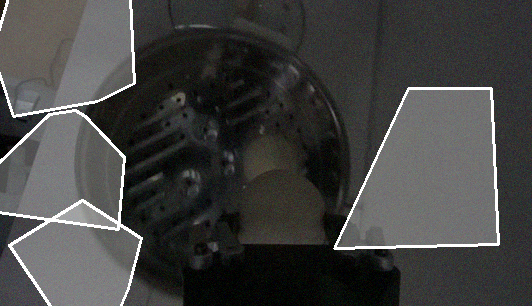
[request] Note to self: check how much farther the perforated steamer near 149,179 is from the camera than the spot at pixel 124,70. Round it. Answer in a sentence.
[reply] The perforated steamer near 149,179 is 6 cm farther back.
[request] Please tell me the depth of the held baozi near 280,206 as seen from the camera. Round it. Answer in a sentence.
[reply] It's 22 cm away.
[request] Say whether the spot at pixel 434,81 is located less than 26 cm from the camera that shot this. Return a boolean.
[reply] false
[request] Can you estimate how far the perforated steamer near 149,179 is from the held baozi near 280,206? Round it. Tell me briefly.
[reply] Somewhere around 20 cm.
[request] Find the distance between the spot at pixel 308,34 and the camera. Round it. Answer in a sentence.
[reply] It's about 60 cm away.
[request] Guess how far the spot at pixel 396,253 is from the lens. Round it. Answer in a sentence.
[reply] I'd say 46 cm.
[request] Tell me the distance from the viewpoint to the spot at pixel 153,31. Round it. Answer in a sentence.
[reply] The spot at pixel 153,31 sits about 52 cm away.
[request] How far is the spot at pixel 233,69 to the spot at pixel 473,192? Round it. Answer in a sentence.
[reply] That's roughly 36 cm.
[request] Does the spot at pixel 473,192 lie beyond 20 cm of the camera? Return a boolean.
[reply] true
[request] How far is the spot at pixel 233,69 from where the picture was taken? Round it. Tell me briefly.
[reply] 38 cm or so.
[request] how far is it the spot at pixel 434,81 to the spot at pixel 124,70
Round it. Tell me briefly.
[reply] Roughly 46 cm.
